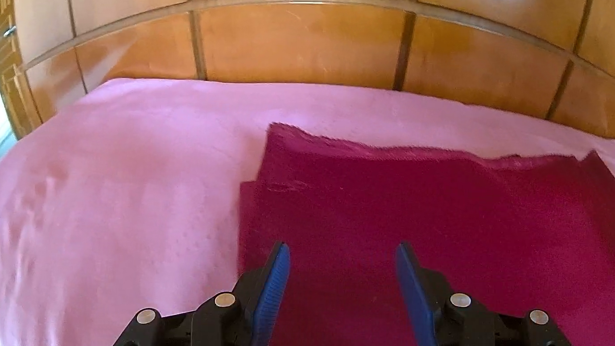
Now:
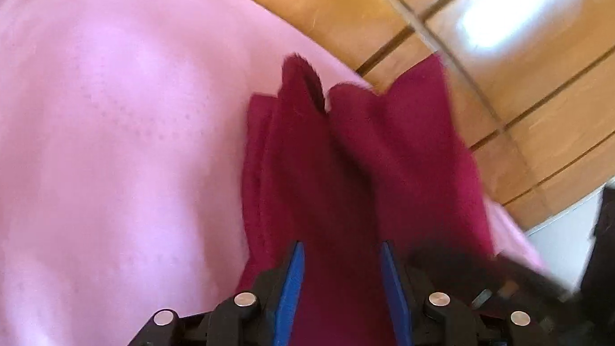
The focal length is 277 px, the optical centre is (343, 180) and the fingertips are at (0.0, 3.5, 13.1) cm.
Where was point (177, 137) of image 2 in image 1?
[179, 256]
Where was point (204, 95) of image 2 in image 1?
[197, 209]
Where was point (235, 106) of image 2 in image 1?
[228, 205]
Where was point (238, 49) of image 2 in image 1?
[237, 144]
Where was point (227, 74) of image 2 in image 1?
[221, 177]
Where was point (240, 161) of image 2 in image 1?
[232, 257]
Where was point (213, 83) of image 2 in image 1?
[206, 194]
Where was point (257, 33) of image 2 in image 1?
[261, 115]
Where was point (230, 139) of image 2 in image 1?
[223, 239]
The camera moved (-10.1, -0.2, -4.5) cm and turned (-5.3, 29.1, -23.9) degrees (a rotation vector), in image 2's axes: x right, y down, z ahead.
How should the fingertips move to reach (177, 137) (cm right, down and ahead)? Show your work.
Same point in image 1: (179, 256)
Lens distortion: too large to triangulate
Depth ~ 13.0 cm
Right of the camera ~ -9.0 cm
Down from the camera ~ -2.4 cm
Offset = (right, down, depth) - fingertips = (-9.0, -2.4, 13.0) - (0.0, 3.5, 13.1) = (-9.0, -5.9, -0.1) cm
Between the fingers? no
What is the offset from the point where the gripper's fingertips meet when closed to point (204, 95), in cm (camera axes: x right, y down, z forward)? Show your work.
Same point in image 1: (197, 209)
Lens distortion: significant, but it mostly cancels in the depth
Without the rotation = (197, 209) rotated by (5.3, -29.1, 23.9) degrees = (-71, 51)
Parallax in x = -71 - 204 = -275 px
Pixels from centre = -71 - 343 = -414 px
Depth = (focal length * move right - pixels from centre * move ahead) / parallax = (277 * (-10.1) - (-414) * (-4.5)) / (-275) = (-2797.7 - 1863) / (-275) = -4660.7 / (-275) = 16.9 cm
Right of the camera ~ -9.7 cm
Down from the camera ~ -6.0 cm
Offset = (right, down, depth) - fingertips = (-9.7, -6.0, 16.9) - (0.0, 3.5, 13.1) = (-9.7, -9.5, 3.8) cm
Between the fingers? no
